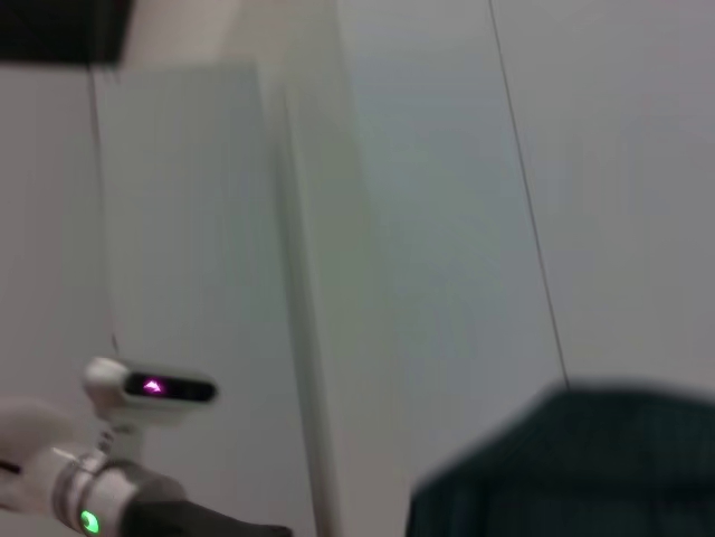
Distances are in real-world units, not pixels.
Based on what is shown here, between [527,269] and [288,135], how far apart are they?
2.573ft

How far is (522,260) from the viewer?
0.80 metres

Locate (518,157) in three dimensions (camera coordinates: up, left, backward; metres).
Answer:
(0.132, -0.179, -0.791)

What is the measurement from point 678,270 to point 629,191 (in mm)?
90

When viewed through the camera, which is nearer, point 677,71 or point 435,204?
point 677,71

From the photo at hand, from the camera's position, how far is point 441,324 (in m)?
0.96

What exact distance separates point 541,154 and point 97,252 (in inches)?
38.63

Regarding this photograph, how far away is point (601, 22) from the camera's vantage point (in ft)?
2.20

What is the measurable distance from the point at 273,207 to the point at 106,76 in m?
0.44

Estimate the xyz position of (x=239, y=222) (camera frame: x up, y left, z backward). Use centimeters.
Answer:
(10.3, 26.8, -144.6)

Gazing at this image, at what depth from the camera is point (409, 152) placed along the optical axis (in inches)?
39.41

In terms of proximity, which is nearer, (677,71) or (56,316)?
(677,71)

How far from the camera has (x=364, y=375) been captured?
1210mm

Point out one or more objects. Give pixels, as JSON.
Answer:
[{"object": "pink light", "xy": [151, 387]}]

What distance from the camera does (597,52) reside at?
67.9 cm

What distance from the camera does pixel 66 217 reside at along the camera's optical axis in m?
1.39

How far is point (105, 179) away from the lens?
1413 mm

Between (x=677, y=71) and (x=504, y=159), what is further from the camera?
(x=504, y=159)
